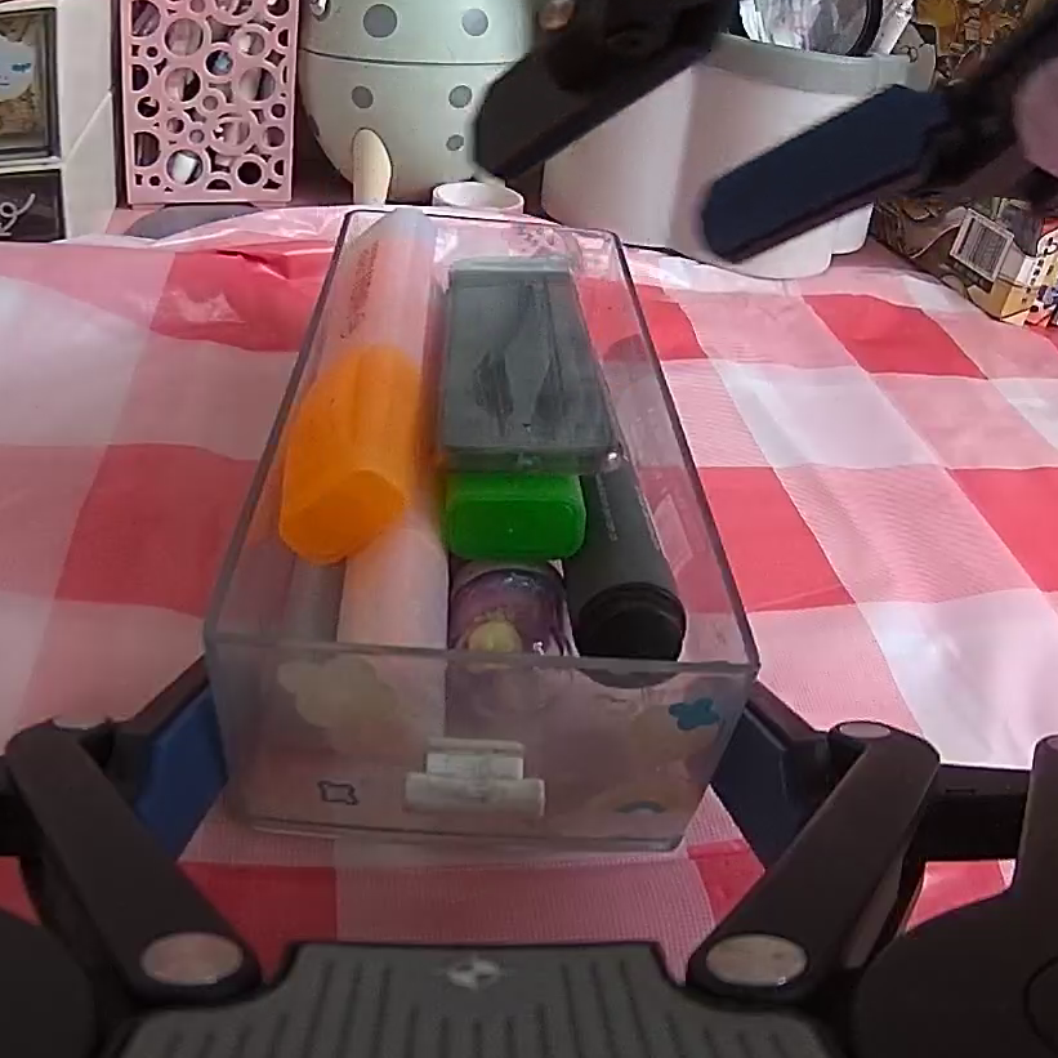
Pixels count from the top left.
Can you estimate how long the green cap is (inches)? Leave out the unit.
Answer:
0.9
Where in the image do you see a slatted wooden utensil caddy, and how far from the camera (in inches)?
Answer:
no slatted wooden utensil caddy visible
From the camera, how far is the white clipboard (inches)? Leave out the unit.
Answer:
not in this picture
Give the pixel coordinates of a grey case.
Answer:
<523, 371>
